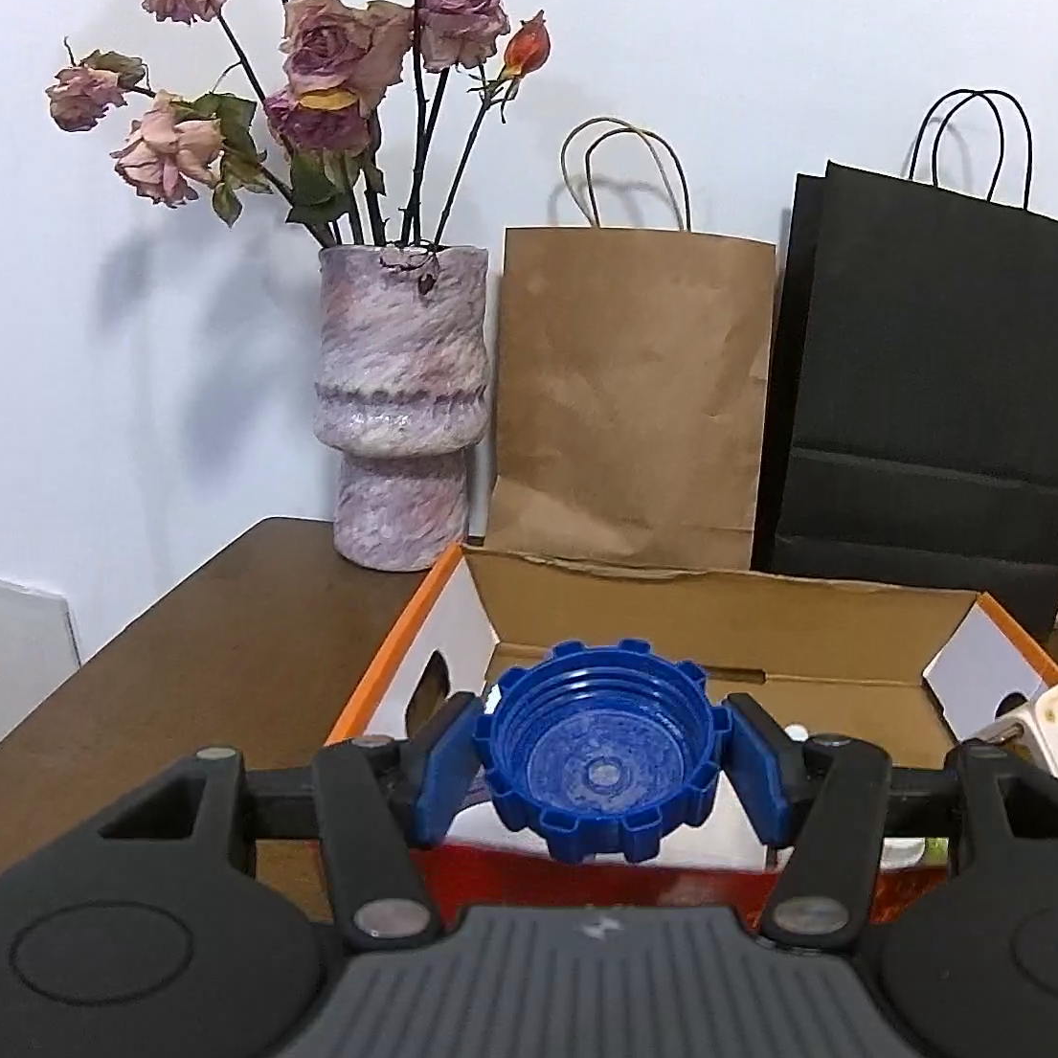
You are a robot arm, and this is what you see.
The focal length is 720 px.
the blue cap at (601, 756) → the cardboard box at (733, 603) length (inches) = 11.2
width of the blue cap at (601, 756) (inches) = 1.9
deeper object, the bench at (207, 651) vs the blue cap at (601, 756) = bench
